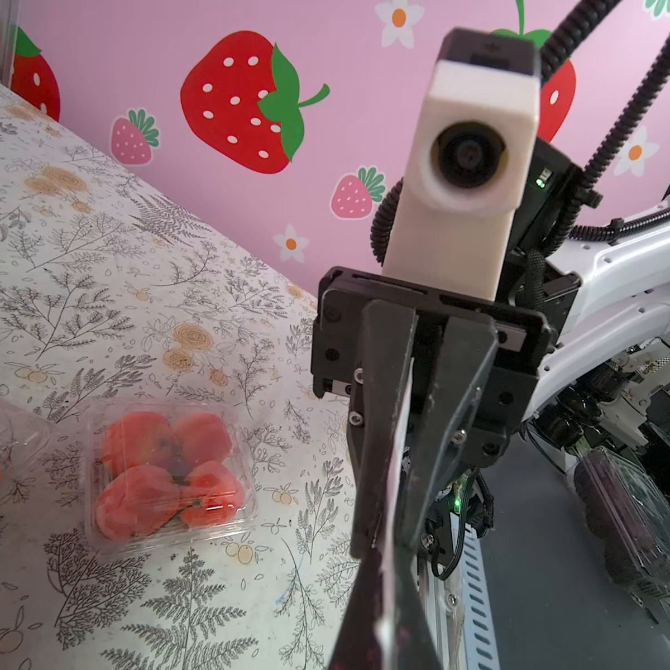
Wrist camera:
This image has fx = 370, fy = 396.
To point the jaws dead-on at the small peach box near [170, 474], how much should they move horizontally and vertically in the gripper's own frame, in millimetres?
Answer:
138 millimetres left; 86 millimetres down.
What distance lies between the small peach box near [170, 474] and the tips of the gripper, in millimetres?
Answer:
199 millimetres.
